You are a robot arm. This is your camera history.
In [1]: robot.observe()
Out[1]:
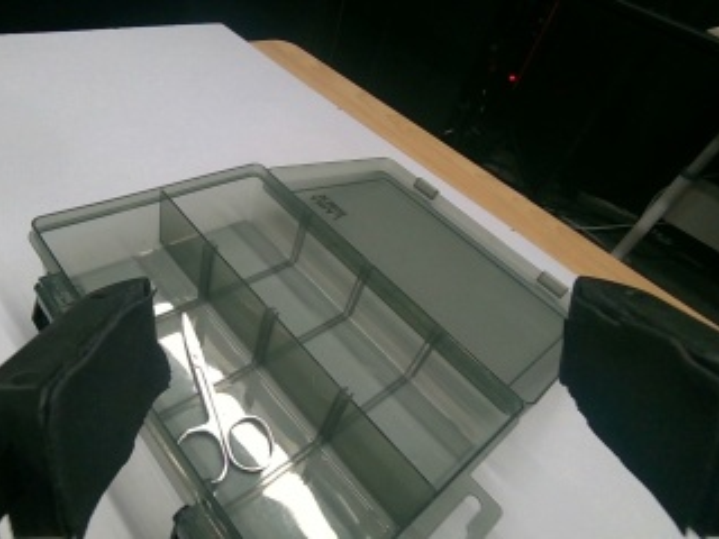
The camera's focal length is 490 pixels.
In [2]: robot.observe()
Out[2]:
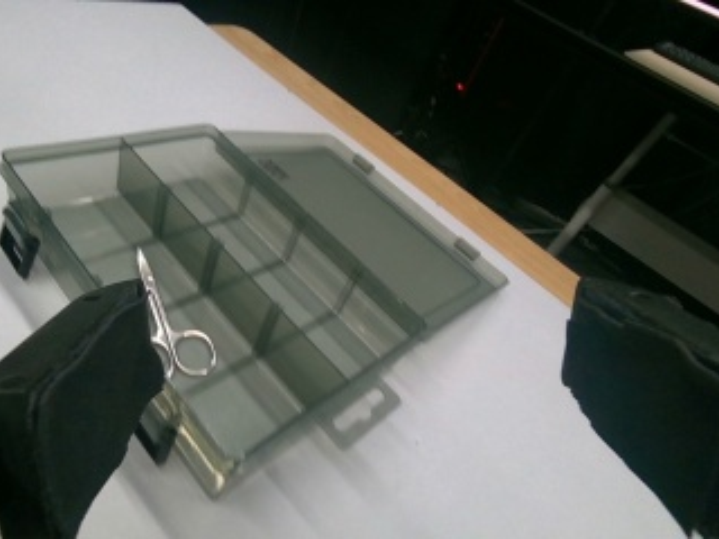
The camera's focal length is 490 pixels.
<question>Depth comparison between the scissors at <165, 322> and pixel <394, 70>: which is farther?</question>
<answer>Pixel <394, 70></answer>
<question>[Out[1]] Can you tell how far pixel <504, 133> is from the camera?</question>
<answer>1.93 m</answer>
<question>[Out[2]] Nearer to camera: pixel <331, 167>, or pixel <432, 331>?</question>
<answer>Pixel <432, 331></answer>
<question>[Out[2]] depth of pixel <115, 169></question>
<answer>0.28 m</answer>
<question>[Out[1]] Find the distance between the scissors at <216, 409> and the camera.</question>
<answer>0.21 m</answer>
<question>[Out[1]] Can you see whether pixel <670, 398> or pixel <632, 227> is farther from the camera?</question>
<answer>Pixel <632, 227></answer>
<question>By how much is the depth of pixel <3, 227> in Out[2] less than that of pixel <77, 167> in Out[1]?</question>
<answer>0.07 m</answer>
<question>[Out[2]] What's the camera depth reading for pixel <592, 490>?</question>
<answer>0.28 m</answer>
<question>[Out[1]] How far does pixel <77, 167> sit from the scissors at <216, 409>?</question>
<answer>0.20 m</answer>
